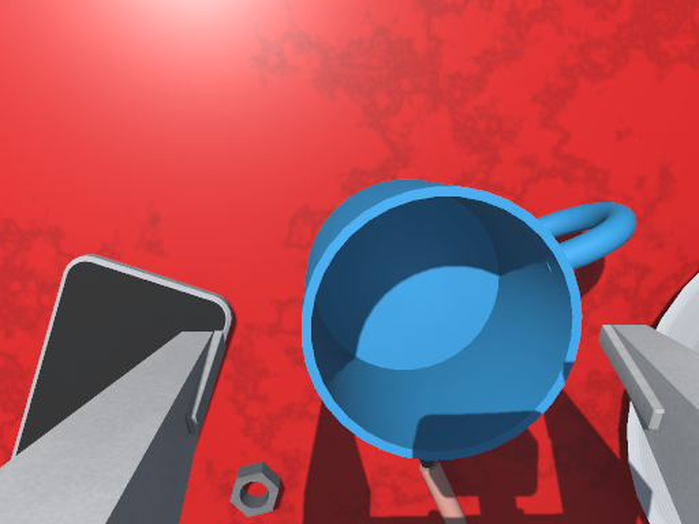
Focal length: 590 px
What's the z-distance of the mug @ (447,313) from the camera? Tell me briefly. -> About 25.8 centimeters.
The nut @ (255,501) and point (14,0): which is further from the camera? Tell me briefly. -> Farther: the nut @ (255,501)
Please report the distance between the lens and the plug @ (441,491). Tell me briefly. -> That's 26.6 centimeters.
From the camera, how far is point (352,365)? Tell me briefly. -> The depth is 24.4 centimeters.
